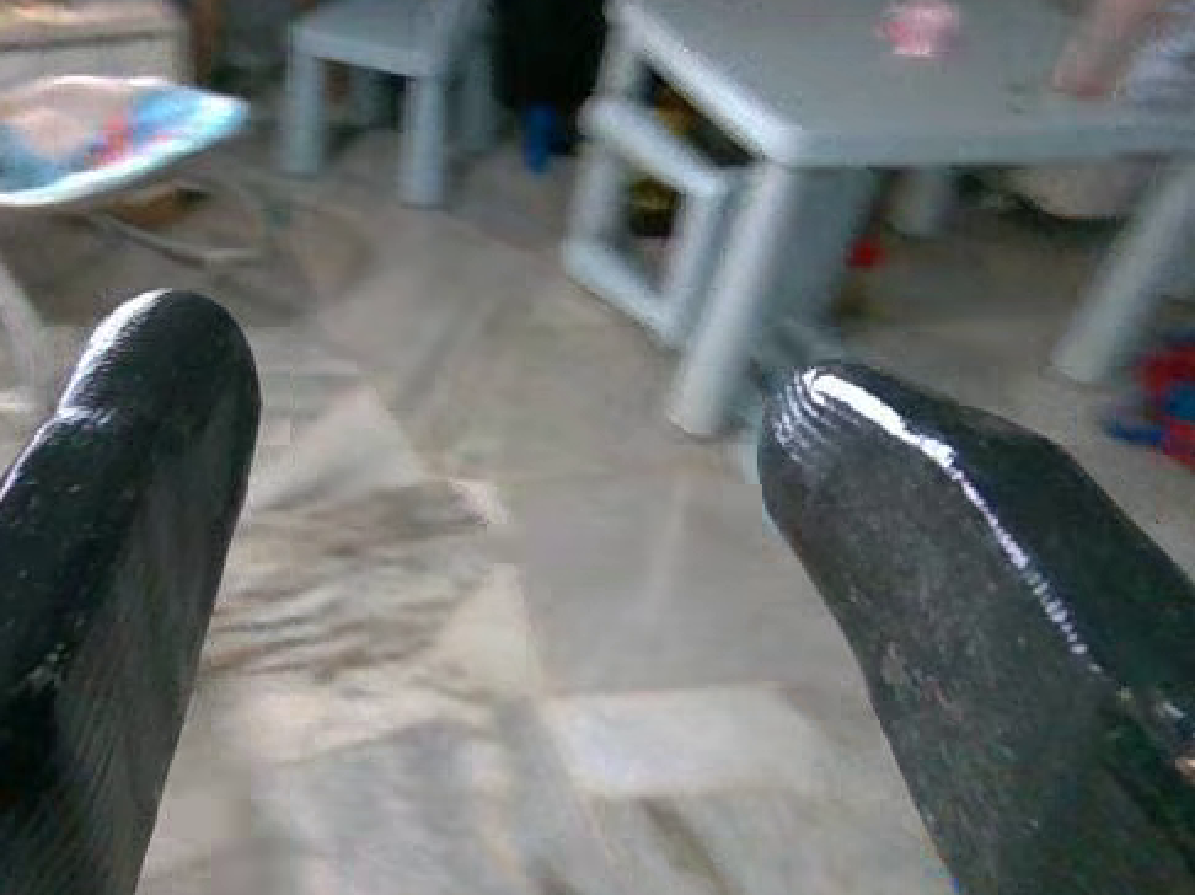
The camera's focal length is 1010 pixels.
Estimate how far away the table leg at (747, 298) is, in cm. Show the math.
True size ≈ 7.5 cm
Edge pixels: (712, 284), (769, 307)
Size in pixels = √((769 − 712)² + (307 − 284)²) = 61 px
Depth = focal length × true size / size in pixels = 1010 × 7.5 / 61 = 124.2 cm
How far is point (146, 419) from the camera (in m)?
0.077
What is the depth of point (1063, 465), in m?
0.074
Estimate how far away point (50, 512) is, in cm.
6.6
